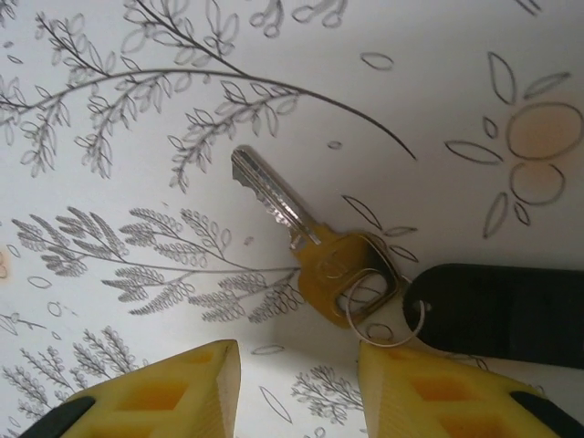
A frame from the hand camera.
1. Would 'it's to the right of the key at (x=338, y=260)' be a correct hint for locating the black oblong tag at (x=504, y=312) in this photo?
Yes.
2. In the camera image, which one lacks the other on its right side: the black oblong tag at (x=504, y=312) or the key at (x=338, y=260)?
The black oblong tag.
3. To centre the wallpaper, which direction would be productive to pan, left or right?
Right.
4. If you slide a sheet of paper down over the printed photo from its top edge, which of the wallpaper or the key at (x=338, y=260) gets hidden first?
The wallpaper.
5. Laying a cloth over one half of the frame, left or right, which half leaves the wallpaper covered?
Right.
